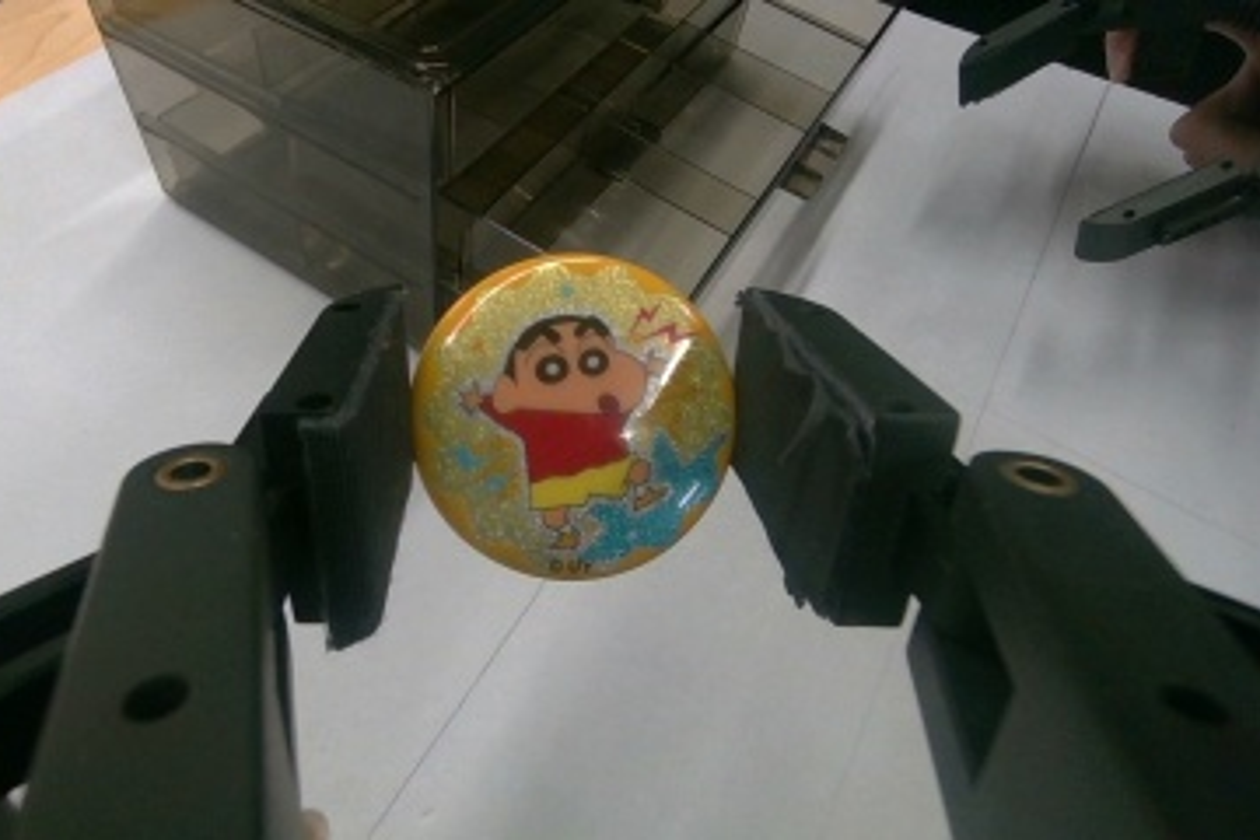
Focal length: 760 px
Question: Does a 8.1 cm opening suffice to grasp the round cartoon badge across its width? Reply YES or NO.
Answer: YES

